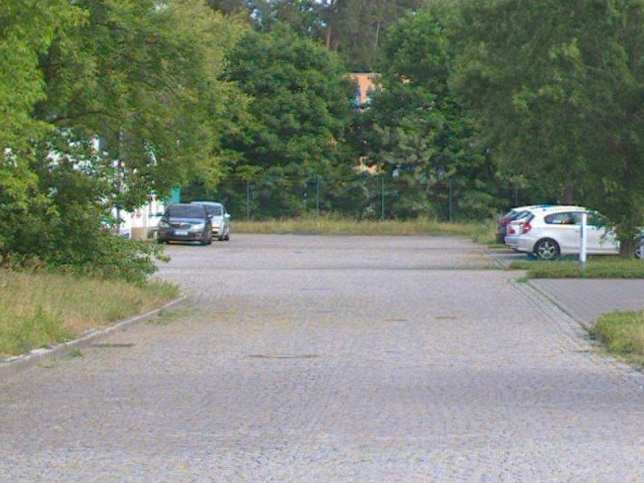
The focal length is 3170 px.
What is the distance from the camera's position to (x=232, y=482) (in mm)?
18000

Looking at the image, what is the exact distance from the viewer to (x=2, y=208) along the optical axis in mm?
48676

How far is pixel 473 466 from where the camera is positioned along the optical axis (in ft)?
61.8

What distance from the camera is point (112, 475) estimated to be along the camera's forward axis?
18628mm

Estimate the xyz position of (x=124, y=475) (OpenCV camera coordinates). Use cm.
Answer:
(-115, 135, 1858)

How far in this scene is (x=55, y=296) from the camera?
39.5m

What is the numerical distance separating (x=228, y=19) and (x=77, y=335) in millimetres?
15702

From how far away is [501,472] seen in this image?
60.8 feet

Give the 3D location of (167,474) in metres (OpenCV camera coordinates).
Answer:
(-0.90, 1.35, 18.56)

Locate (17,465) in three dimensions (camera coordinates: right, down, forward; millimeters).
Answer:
(-1839, 1345, 19297)

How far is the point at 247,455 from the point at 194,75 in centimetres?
2972

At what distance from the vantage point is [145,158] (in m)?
49.5

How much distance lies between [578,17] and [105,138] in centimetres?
2879

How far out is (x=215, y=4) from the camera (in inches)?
1888

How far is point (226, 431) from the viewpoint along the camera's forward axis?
2197 centimetres
